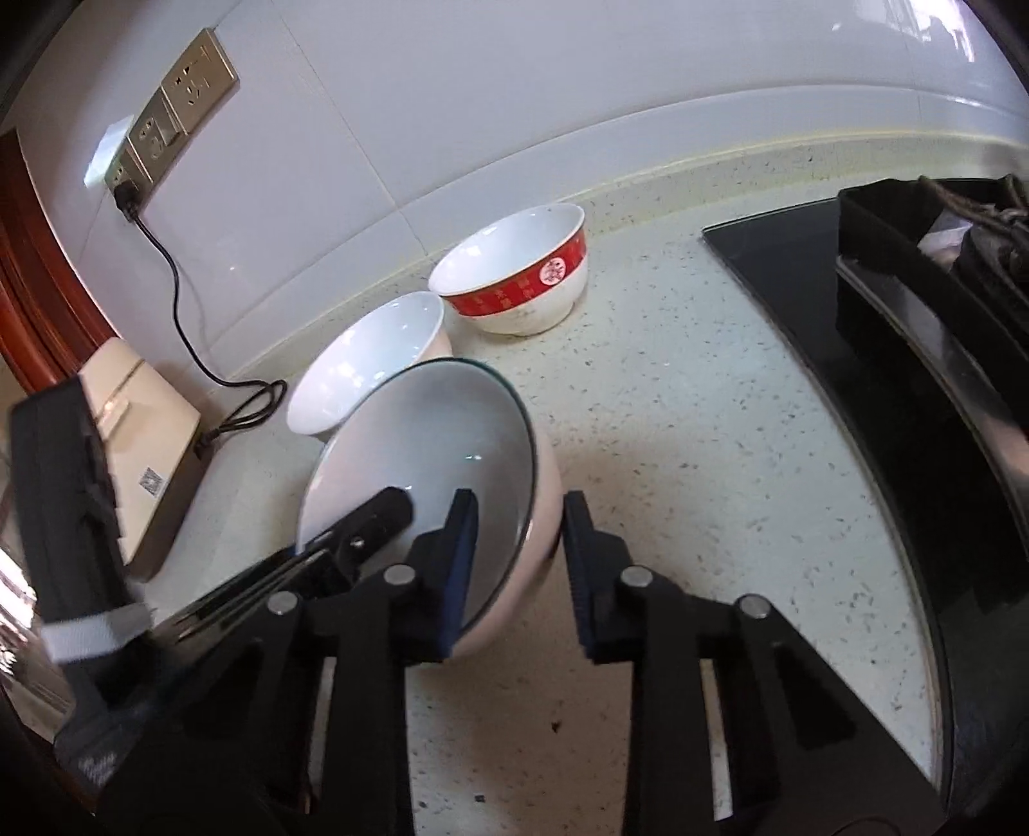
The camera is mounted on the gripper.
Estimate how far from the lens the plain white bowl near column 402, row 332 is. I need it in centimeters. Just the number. 23.2
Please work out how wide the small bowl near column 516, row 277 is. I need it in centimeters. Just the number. 7.9
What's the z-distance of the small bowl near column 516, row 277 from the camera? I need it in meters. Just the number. 0.187
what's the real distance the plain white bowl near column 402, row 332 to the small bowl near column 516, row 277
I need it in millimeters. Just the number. 85
